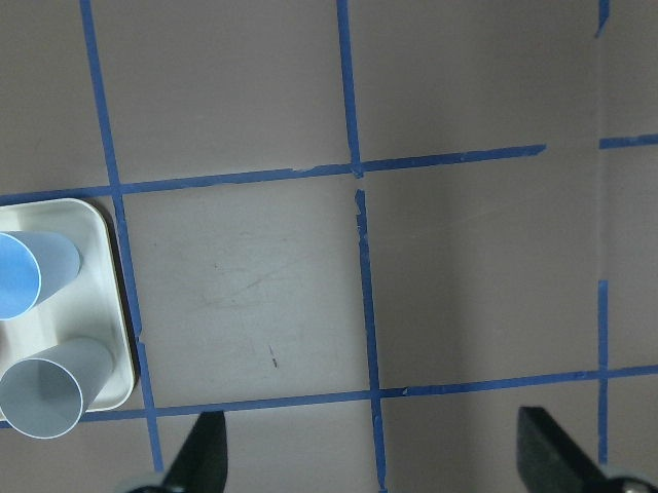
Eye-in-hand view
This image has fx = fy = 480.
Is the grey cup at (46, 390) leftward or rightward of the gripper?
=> left
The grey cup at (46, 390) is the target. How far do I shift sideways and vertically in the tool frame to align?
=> 0.296 meters left, 0.117 meters down
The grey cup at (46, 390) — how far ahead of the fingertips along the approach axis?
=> 0.295 meters
